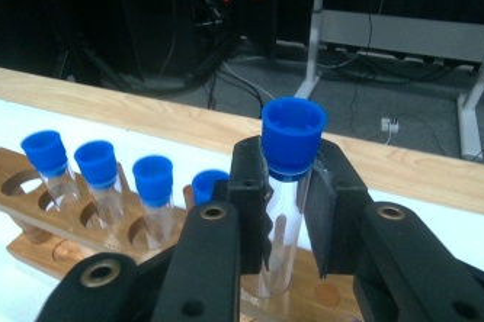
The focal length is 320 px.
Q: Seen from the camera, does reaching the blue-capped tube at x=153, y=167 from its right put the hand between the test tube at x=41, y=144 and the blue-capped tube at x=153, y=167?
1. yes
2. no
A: 2.
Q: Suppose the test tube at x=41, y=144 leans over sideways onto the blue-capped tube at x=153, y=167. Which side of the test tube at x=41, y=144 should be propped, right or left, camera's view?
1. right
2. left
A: 1.
